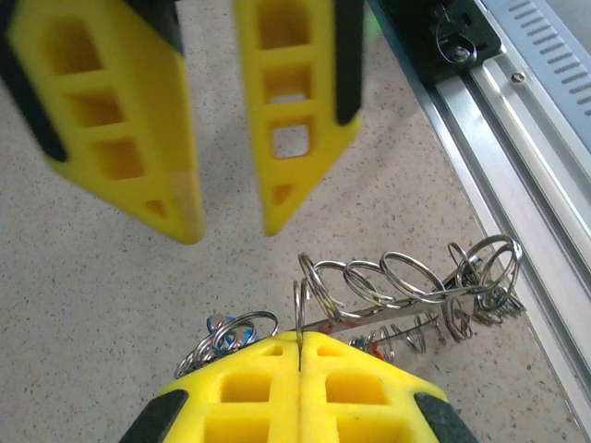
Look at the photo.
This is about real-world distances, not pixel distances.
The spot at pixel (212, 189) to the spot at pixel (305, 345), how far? My estimate is 29.8 cm.
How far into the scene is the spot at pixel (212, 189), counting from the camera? It's 36.0 cm away.
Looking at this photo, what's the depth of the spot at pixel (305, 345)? Roughly 8.1 cm.
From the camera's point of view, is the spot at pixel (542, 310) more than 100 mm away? Yes.
